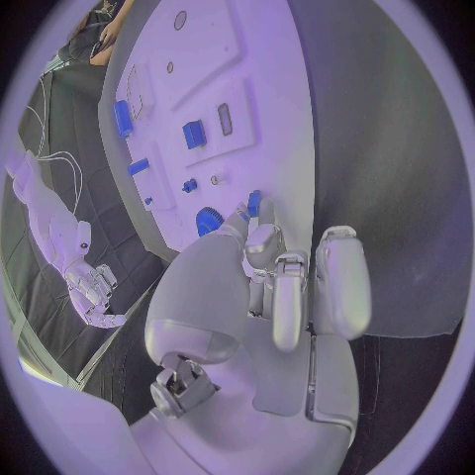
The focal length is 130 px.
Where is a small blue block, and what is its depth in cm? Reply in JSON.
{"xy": [195, 138], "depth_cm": 11.7}
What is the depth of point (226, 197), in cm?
16.5
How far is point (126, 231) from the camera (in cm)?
84.4
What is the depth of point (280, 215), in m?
0.14
